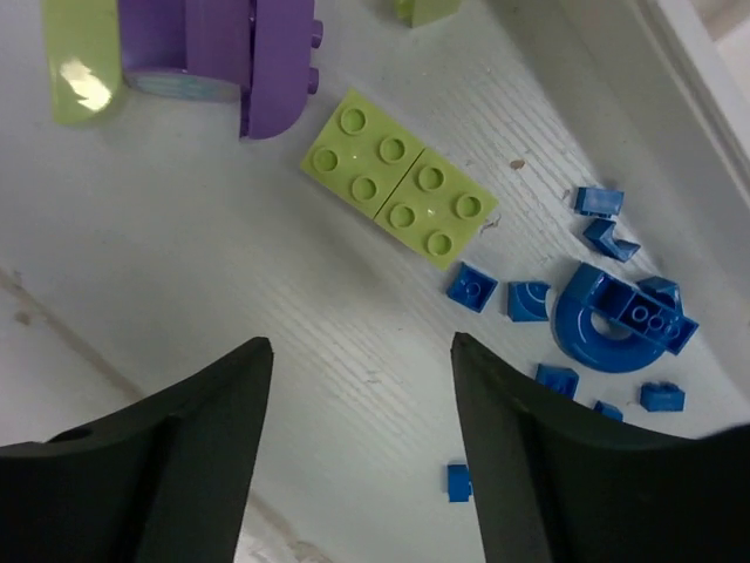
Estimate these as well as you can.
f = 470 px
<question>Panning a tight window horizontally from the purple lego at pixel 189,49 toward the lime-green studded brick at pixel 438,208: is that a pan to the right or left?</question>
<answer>right</answer>
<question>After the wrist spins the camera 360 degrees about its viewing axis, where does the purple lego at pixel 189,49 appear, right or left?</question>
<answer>left</answer>
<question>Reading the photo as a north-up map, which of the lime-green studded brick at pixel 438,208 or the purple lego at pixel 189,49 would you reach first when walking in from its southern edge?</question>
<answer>the lime-green studded brick</answer>
